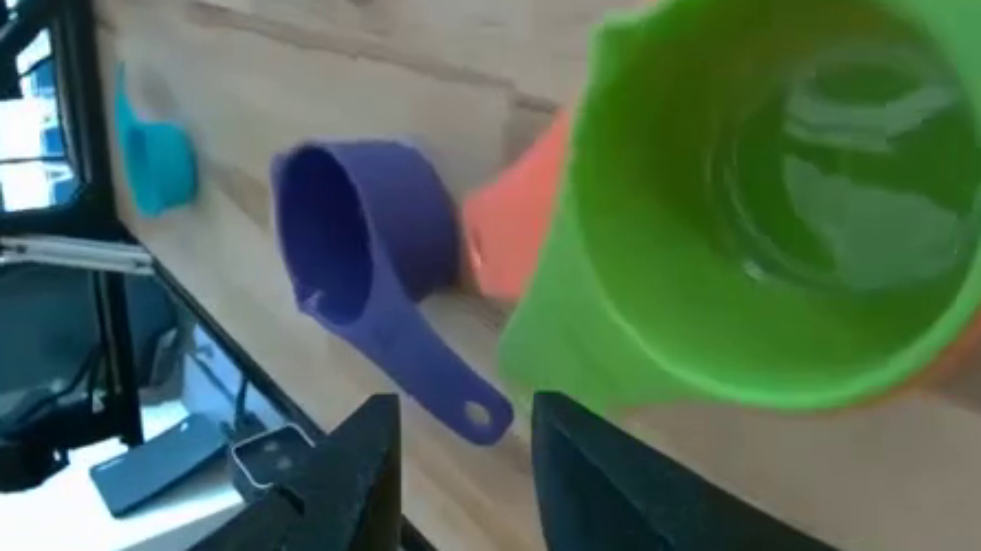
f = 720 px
If I want to set a napkin beside the green measuring cup at column 772, row 256 on the side away from the orange measuring cup at column 508, row 210, which side of the green measuring cup at column 772, row 256 is that in the image, right or left?
Answer:
right
If a tape measure were stretched from the green measuring cup at column 772, row 256 to the orange measuring cup at column 508, row 210, which way would it unroll in the image, right or left?
Answer:
left
